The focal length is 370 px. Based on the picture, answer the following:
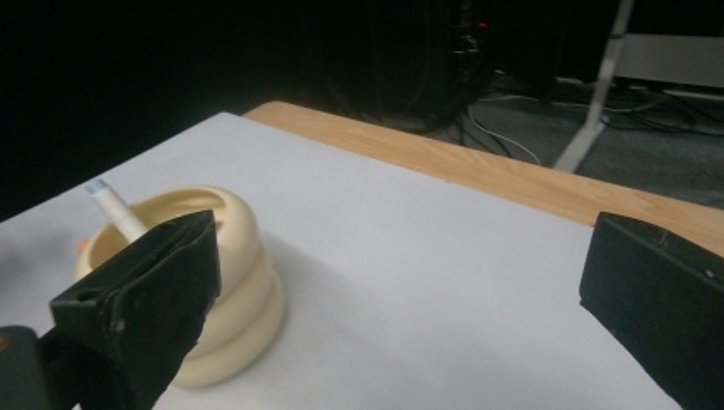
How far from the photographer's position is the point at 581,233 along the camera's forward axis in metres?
0.300

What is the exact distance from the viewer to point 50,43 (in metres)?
0.669

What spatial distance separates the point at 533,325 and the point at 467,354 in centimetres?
5.0

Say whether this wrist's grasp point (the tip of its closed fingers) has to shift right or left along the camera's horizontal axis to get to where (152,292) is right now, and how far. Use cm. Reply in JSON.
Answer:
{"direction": "left", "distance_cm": 4.4}

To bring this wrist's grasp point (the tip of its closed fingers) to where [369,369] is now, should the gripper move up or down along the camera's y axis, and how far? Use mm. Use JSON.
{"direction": "down", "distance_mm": 98}

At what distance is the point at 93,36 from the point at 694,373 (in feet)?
3.104

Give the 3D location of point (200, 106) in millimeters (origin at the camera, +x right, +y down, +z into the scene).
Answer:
(-419, -254, 963)

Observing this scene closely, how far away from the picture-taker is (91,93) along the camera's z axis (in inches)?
28.99

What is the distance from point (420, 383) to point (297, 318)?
99 millimetres

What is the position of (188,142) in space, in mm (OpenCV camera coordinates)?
(-245, -88, 524)

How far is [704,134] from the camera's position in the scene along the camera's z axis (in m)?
1.435

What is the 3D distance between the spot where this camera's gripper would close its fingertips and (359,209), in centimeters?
24.8

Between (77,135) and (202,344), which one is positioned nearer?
(202,344)

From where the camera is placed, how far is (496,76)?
2.018 meters

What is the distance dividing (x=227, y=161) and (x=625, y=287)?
18.02 inches

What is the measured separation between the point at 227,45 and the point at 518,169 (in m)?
0.931

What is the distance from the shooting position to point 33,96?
666 millimetres

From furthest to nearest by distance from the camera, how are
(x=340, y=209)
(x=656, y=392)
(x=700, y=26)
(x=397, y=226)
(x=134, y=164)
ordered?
(x=700, y=26)
(x=134, y=164)
(x=340, y=209)
(x=397, y=226)
(x=656, y=392)

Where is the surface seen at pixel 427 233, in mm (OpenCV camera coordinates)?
(57, 25, 322)

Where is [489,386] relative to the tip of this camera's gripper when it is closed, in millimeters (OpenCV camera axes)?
(66, 101, 105)

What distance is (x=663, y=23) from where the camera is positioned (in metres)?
1.370

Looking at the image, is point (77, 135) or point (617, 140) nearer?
point (77, 135)

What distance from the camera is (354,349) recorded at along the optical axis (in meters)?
0.247

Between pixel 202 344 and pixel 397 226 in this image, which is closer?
pixel 202 344

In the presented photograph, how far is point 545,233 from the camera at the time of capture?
305mm

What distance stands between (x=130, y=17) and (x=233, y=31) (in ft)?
1.054

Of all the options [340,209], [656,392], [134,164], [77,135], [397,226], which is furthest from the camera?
[77,135]
